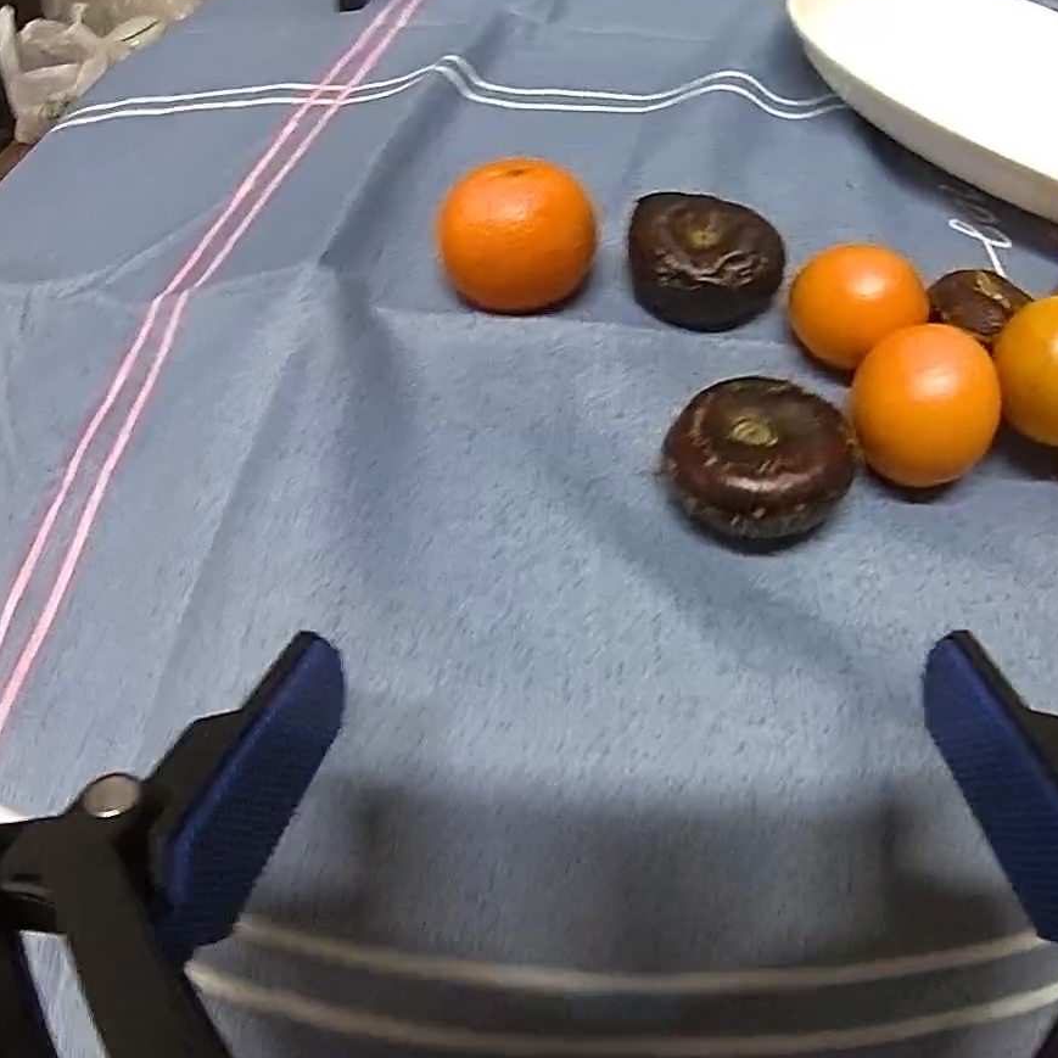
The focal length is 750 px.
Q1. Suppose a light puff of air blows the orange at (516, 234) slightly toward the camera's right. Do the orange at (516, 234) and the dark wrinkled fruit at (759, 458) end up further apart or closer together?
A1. closer together

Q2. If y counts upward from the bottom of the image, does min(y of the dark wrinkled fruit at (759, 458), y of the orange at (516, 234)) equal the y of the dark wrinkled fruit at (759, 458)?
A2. yes

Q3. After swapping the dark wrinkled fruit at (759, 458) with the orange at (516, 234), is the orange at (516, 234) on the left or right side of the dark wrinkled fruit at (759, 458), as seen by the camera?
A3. right

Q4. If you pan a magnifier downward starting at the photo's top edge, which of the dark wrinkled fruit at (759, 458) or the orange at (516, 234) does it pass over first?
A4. the orange

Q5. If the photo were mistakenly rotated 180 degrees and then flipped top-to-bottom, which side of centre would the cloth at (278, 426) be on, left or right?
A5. right

